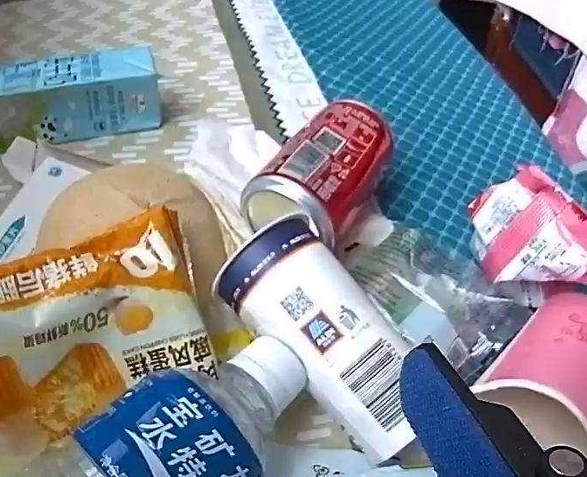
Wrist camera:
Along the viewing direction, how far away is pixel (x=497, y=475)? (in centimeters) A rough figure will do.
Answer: roughly 8 cm
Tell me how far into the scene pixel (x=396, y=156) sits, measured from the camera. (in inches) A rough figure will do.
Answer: roughly 15 in
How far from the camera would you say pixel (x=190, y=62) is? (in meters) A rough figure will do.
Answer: roughly 0.42 m
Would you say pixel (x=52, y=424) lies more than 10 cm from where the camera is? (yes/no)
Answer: yes
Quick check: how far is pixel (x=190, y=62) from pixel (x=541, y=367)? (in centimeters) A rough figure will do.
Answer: roughly 35 cm
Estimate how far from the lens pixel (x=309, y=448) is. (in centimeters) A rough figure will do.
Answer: roughly 23 cm
